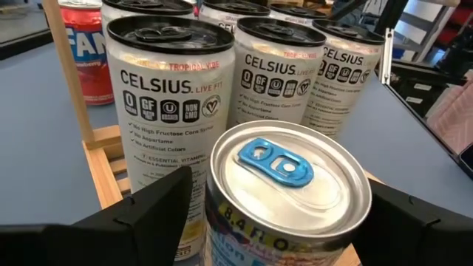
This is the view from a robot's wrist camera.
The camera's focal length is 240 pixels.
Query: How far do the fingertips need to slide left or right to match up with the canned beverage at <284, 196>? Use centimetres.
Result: 0.4 cm right
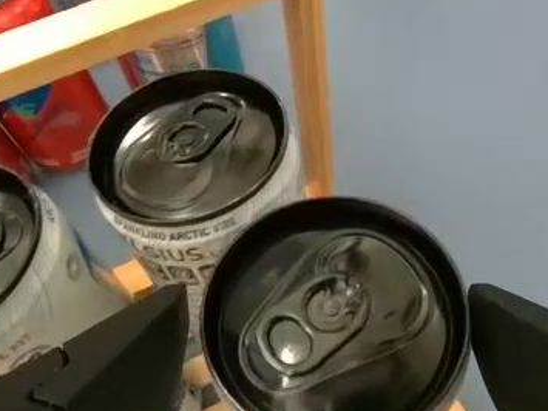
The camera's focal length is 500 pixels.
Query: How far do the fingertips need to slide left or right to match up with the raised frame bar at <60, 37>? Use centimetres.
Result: 7.6 cm left
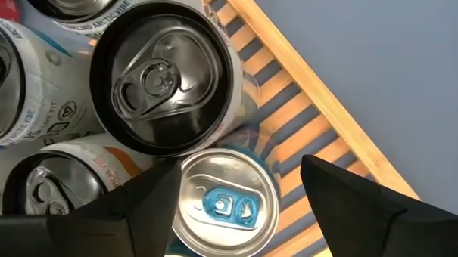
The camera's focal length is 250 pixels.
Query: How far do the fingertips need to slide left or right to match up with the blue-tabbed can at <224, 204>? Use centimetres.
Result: 0.7 cm left
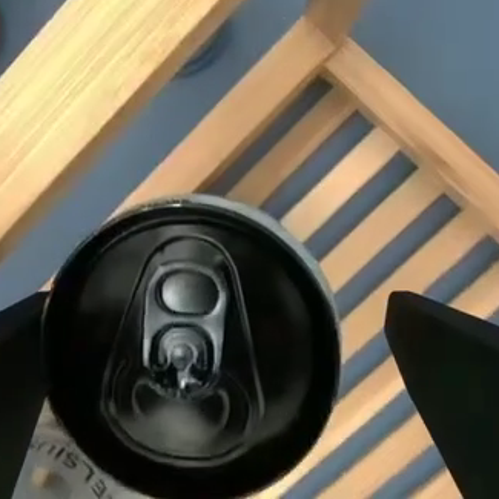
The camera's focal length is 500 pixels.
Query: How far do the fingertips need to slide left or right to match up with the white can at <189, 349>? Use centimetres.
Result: 0.8 cm left
